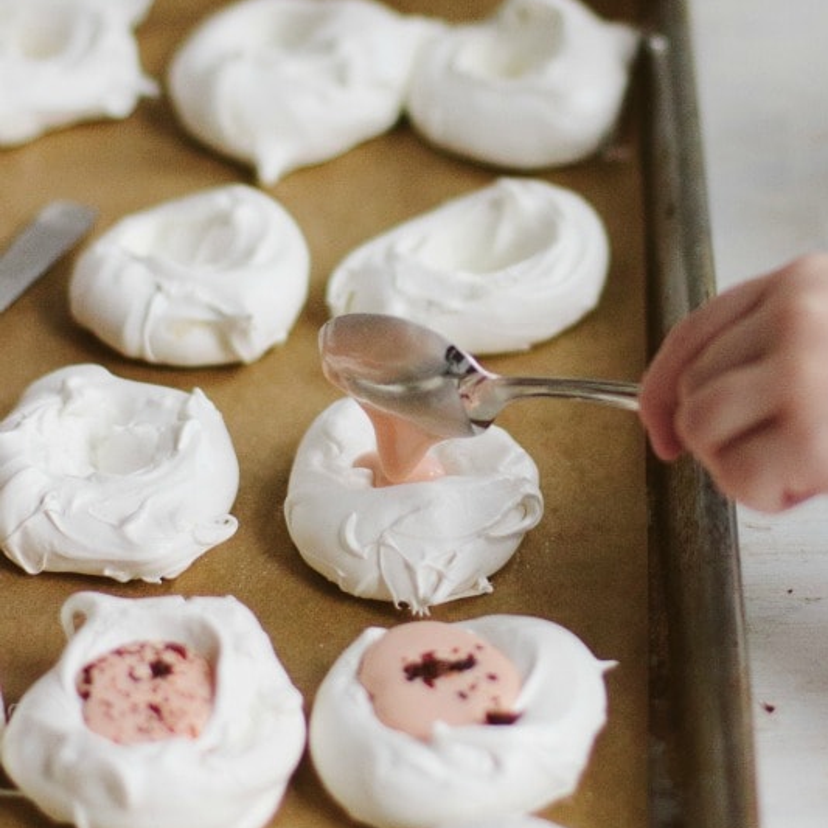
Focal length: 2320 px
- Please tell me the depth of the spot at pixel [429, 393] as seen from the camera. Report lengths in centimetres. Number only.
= 66.9
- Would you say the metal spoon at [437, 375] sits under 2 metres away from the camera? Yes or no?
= Yes
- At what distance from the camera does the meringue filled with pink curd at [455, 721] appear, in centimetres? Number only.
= 61.0
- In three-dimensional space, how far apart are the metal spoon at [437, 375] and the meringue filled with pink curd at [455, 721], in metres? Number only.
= 0.106
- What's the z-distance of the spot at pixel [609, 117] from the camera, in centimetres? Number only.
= 81.4
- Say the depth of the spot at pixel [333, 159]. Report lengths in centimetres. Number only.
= 82.6
